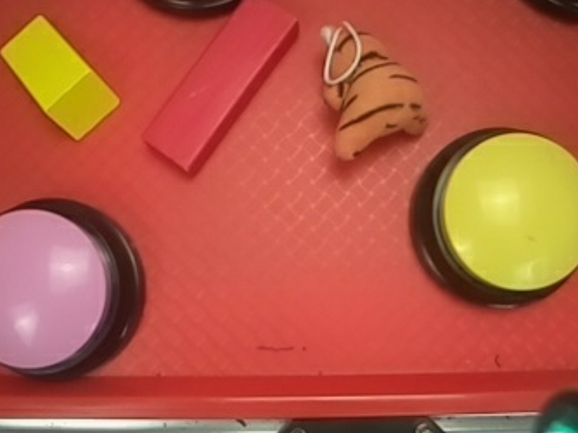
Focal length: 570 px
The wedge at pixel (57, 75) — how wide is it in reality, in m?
0.029 m

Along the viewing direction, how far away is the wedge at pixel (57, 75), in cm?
26.1 cm

